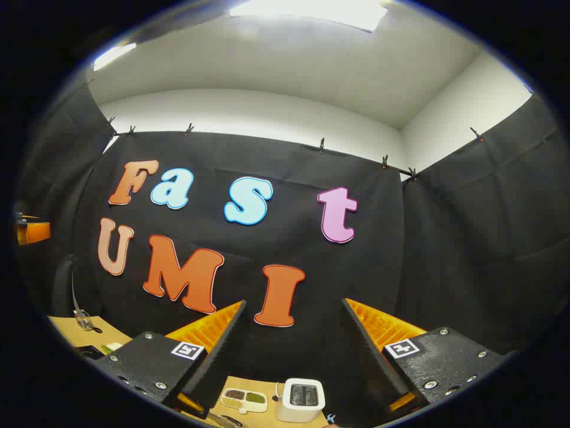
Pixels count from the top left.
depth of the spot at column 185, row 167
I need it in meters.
The spot at column 185, row 167 sits about 0.927 m away.
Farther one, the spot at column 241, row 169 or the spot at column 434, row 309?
It would be the spot at column 241, row 169.
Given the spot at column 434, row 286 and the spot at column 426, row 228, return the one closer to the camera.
The nearer one is the spot at column 434, row 286.
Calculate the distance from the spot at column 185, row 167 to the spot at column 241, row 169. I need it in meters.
Best guess: 0.320 m.
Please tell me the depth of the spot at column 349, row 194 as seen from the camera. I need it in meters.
0.892 m.
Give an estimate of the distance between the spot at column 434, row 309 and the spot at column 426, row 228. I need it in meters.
0.425 m or so.
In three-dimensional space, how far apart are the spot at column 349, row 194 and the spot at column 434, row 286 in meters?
Around 0.618 m, point to point.
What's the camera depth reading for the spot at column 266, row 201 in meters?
The camera is 0.850 m from the spot at column 266, row 201.
